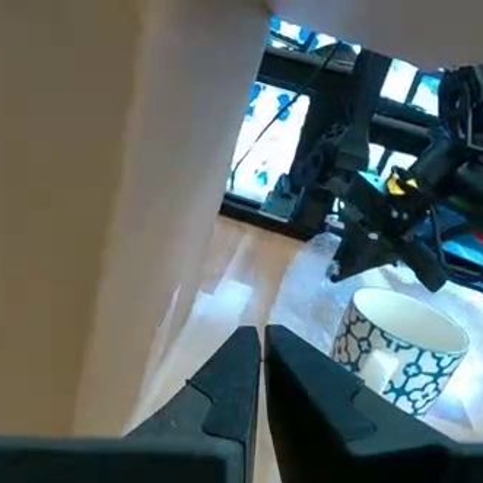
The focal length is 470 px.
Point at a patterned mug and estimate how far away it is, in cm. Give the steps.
Location: (400, 342)
Edges: (344, 312), (448, 377)
Span in pixels = √((448 - 344)² + (377 - 312)²) = 123 px
Actual span ≈ 7.8 cm
Distance from the camera = focal length × actual span / span in pixels = 470 × 7.8 / 123 = 29.8 cm
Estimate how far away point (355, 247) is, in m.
0.538
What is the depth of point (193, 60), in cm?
18.5
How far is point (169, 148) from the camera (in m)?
0.193
